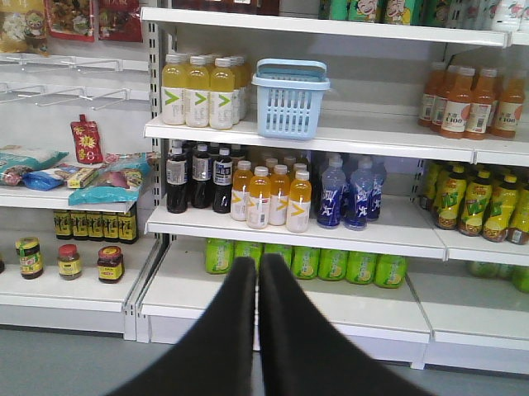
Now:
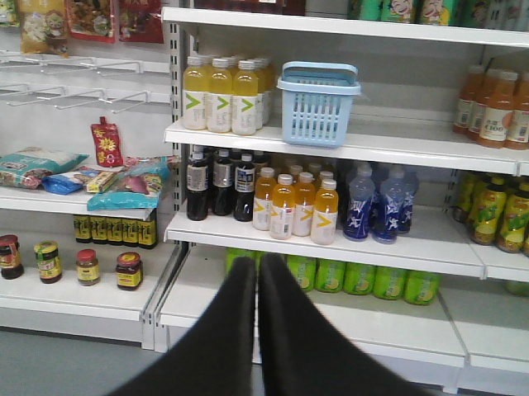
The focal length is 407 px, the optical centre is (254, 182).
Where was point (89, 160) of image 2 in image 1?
[69, 157]
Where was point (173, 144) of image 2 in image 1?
[153, 140]
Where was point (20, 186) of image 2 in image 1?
[1, 183]
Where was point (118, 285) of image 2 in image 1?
[100, 279]
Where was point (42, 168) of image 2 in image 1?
[22, 165]
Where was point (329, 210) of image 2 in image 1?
[302, 200]
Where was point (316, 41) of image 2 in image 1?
[289, 40]
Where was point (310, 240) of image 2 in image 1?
[285, 229]
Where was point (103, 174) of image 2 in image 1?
[84, 170]
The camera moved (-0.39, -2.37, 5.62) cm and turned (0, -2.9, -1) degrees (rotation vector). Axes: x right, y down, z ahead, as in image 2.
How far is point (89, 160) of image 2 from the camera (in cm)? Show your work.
Match in image 1: (69, 157)
Lens distortion: small
Without the rotation = (69, 157) rotated by (0, 2.9, 1) degrees = (94, 155)
Parallax in x = 94 − 89 = 5 px, too small to triangulate
Estimated depth ≈ 149.4 cm
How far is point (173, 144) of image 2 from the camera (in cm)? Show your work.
Match in image 1: (153, 140)
Lens distortion: small
Without the rotation = (153, 140) rotated by (0, 2.9, 1) degrees = (175, 139)
Parallax in y = 139 − 144 = -5 px, too small to triangulate
Estimated depth ≈ 142.4 cm
